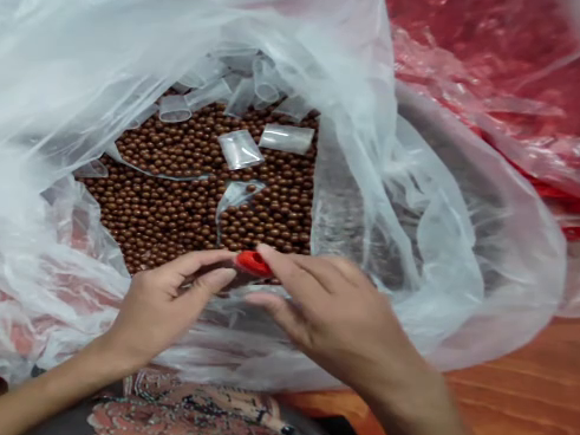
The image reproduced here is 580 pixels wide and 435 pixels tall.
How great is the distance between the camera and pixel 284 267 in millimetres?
286

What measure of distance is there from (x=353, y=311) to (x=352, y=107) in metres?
0.247

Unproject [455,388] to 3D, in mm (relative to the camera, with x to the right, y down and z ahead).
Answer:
(154, 233, 466)

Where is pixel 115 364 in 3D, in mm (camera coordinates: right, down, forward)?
(-119, 141, 236)

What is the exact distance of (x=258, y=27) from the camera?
0.417 m

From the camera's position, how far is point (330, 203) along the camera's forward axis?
1.433 ft

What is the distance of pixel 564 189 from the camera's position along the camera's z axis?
533 millimetres

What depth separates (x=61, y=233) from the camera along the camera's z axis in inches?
13.44

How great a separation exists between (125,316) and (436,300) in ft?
0.878

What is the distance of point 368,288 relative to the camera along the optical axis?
293 mm

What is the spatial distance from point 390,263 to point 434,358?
0.357 feet

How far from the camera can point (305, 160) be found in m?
0.461

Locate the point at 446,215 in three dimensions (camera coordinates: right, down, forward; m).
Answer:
(0.119, 0.000, 0.395)

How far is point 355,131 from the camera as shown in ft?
1.303

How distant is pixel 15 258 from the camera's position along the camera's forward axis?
29.3cm
